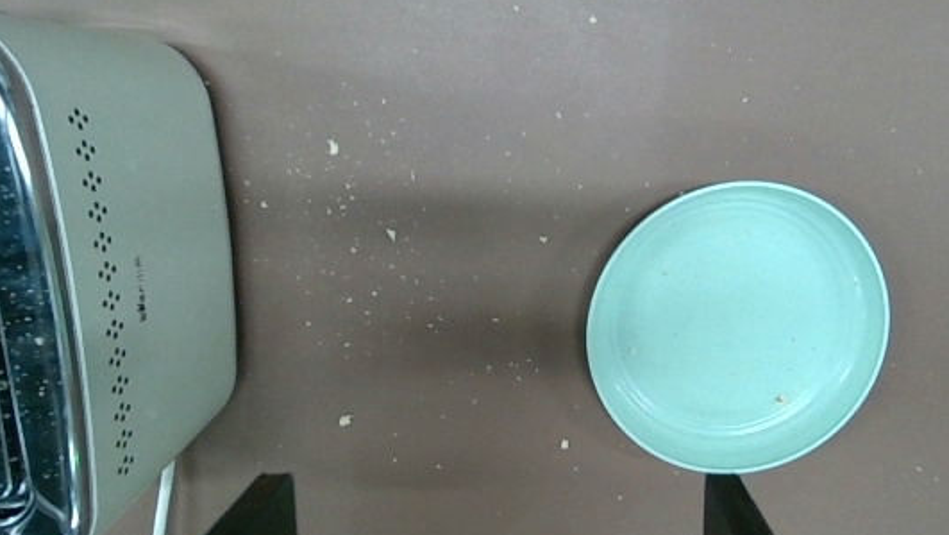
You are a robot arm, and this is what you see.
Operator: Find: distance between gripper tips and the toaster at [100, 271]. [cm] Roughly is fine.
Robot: 23 cm.
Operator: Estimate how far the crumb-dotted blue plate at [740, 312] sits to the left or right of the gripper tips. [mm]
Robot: Right: 141 mm.
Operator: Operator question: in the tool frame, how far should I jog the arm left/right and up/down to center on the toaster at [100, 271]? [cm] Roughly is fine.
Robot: Left: 18 cm / up: 3 cm.
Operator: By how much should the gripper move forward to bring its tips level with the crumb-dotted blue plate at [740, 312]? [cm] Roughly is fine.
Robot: 30 cm.
